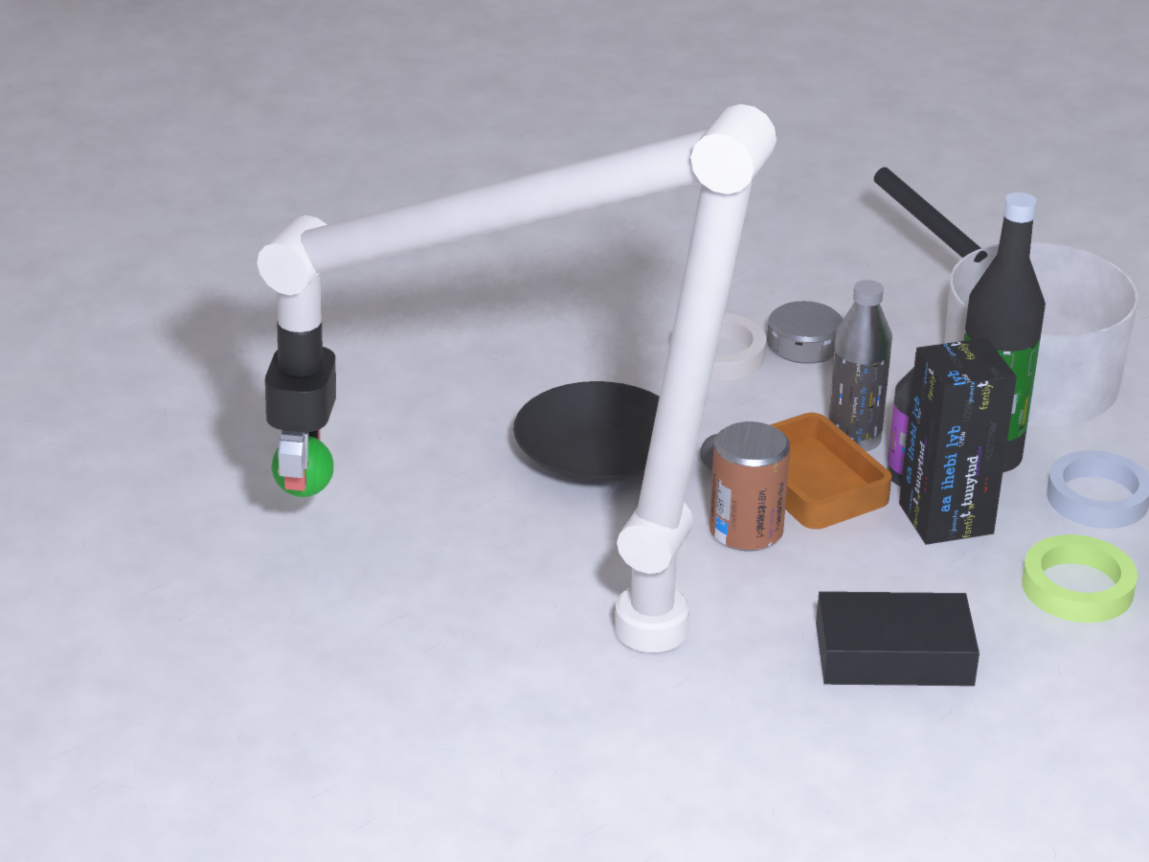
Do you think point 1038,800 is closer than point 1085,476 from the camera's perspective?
Yes

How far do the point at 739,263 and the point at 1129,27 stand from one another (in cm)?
91.8

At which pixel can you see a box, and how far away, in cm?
(957, 440), 216.6 cm

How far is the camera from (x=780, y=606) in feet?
7.054

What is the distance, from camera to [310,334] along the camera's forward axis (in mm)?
2078

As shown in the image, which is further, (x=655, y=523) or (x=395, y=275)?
(x=395, y=275)

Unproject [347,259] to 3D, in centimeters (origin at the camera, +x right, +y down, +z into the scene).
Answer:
(-20.3, -15.3, 200.5)

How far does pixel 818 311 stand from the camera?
2.530m

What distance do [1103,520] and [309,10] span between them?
154.4cm

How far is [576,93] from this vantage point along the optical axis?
306.1 centimetres

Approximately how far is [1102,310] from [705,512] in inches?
21.63

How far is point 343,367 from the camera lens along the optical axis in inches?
98.01

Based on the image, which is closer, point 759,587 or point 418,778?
point 418,778

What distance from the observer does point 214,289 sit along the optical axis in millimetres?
2624

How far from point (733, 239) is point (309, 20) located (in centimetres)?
156.0

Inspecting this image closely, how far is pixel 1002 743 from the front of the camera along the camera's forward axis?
1.994 meters

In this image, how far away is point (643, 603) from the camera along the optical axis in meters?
2.075

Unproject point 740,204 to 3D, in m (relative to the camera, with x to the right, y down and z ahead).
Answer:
(0.134, -0.183, 1.819)
